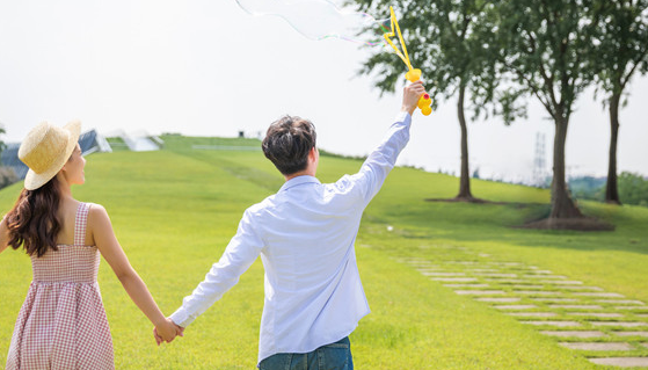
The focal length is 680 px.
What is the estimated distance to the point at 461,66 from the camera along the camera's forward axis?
2326 cm

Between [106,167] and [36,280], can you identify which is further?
[106,167]

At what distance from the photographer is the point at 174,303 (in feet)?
29.3

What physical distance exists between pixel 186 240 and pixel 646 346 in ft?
34.5

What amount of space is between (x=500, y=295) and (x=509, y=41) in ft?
44.0

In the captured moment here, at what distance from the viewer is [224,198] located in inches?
1052

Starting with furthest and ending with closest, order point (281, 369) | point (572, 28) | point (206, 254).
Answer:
point (572, 28)
point (206, 254)
point (281, 369)

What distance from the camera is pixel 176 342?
6.86 m

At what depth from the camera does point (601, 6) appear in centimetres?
2299

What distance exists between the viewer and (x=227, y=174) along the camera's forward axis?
1370 inches

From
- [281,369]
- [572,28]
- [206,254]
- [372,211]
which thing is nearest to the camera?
[281,369]

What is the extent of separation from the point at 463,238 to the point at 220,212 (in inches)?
330

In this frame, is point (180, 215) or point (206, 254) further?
point (180, 215)

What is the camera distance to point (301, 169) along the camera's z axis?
3023 millimetres

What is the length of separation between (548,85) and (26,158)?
2258 centimetres

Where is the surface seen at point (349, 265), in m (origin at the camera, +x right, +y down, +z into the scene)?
(0.12, 0.36, 3.10)

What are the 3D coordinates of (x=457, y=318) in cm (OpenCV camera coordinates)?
(163, 163, 843)

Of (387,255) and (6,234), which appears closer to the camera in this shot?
(6,234)

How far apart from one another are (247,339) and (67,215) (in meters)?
4.31

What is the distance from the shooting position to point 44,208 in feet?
9.84

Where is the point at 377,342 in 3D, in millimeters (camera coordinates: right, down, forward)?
(550, 1632, 7091)

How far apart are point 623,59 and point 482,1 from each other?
657 cm

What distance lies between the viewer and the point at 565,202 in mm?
23719
